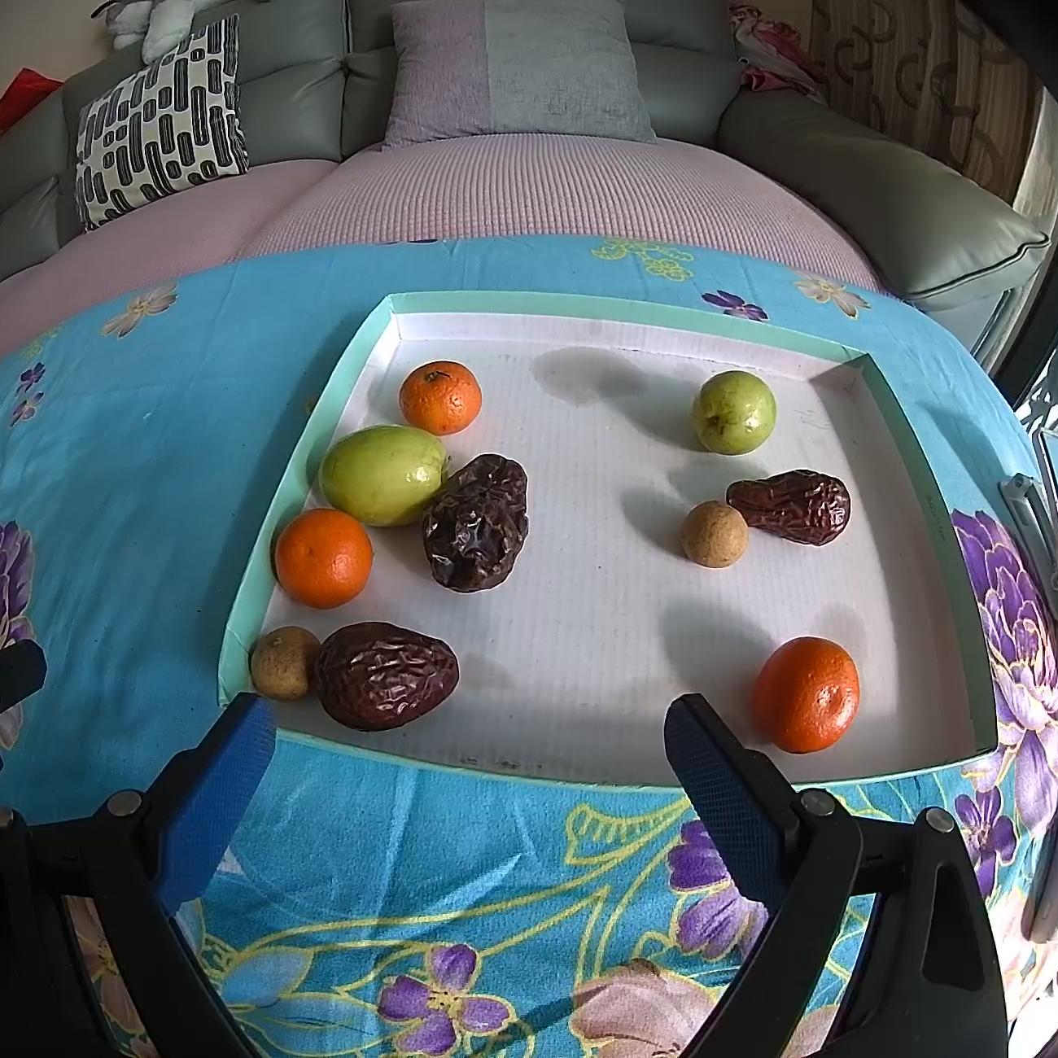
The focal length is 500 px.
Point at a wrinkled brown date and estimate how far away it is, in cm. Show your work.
Location: (380, 674)
Endpoints: (317, 682), (457, 667)
Span in pixels = sqrt((457 - 317)^2 + (682 - 667)^2) = 141 px
Actual span: about 4.4 cm
Distance = focal length * actual span / span in pixels = 500 * 4.4 / 141 = 15.6 cm
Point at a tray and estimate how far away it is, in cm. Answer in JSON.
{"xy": [601, 626], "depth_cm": 17.5}
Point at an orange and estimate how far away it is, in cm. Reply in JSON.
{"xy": [805, 688], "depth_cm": 12.5}
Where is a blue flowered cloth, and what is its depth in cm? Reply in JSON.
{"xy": [380, 909], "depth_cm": 13.0}
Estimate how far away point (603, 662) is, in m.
0.168
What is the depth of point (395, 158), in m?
0.506
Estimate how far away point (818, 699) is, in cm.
12.3
